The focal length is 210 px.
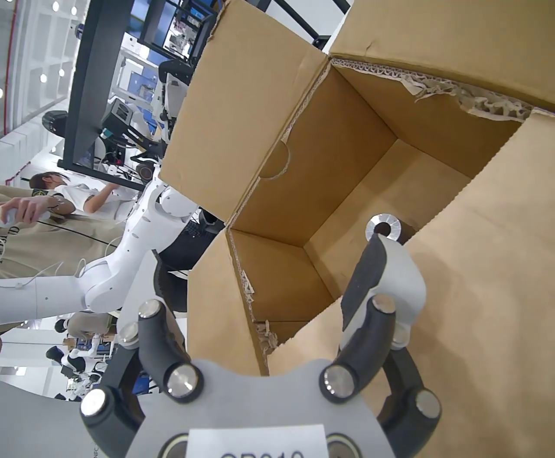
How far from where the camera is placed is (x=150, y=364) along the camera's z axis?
66 mm

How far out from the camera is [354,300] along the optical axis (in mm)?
87

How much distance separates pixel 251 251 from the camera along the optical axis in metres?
0.29

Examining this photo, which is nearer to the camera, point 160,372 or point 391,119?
point 160,372

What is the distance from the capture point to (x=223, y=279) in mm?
264

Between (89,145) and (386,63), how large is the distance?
0.94 meters

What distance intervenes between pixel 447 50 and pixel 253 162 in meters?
0.20

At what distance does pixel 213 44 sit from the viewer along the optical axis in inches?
8.45

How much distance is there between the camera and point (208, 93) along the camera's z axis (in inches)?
9.32

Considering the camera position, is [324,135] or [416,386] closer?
[416,386]

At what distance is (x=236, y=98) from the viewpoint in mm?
232

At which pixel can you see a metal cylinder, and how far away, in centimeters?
(383, 227), 22.9 centimeters

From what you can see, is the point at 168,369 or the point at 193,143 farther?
the point at 193,143

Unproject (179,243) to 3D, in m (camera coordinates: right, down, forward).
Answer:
(-0.388, 0.032, 0.891)

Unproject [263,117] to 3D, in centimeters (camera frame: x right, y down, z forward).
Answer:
(-0.9, -13.5, 23.5)

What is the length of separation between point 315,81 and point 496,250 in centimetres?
21.7

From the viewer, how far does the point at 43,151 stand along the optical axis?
394.6 centimetres

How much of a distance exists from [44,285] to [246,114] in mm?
549
